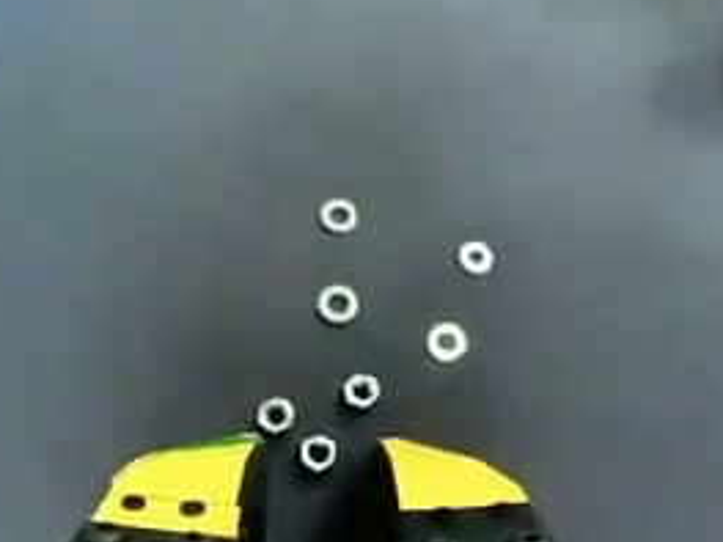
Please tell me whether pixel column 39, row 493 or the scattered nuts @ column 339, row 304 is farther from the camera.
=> scattered nuts @ column 339, row 304
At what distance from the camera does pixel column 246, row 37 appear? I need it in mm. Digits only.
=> 186
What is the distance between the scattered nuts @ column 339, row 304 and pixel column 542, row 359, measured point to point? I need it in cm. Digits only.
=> 5.5
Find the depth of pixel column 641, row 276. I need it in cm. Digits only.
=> 16.3
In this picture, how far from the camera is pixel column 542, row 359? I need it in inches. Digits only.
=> 5.8
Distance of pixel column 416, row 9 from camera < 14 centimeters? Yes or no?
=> No
